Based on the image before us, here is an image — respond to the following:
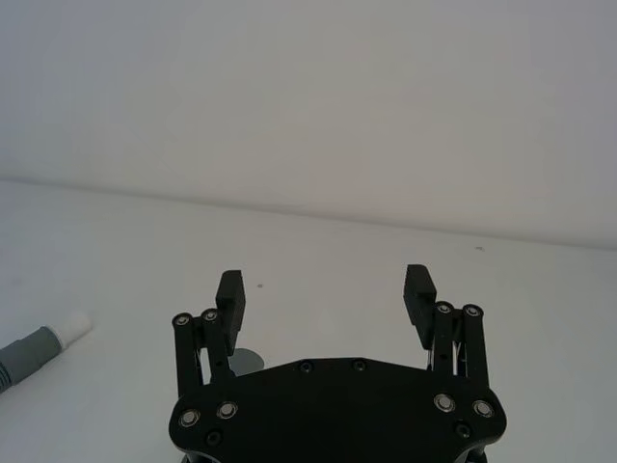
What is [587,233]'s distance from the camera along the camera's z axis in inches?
18.08

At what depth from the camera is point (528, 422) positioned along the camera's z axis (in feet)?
0.883

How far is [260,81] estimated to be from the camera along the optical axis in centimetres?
43.5

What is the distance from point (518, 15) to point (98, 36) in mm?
464

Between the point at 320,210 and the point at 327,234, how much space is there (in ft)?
0.184

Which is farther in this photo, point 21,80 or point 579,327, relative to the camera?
point 21,80

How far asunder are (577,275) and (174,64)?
52.1cm

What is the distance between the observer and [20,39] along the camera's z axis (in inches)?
18.56

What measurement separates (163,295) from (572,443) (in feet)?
1.150

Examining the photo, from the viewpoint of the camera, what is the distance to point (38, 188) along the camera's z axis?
1.783 feet

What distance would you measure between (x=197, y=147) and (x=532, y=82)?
39.8cm

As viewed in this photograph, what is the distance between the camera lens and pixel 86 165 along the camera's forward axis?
0.551 metres

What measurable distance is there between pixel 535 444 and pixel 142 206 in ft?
1.627

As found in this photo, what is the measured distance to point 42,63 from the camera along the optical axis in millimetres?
482

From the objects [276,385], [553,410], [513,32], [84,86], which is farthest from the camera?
[84,86]

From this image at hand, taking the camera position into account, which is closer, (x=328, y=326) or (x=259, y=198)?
(x=328, y=326)

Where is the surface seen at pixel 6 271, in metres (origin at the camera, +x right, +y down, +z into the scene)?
(-0.317, 0.042, 0.390)

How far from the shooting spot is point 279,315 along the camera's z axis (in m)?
0.349

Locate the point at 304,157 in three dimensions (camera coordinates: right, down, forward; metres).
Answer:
(-0.008, -0.092, 0.475)

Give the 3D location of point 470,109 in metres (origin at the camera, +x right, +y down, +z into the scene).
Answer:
(0.173, -0.131, 0.407)

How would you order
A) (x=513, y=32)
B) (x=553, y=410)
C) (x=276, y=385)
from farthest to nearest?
(x=513, y=32), (x=553, y=410), (x=276, y=385)

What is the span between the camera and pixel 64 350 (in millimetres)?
310
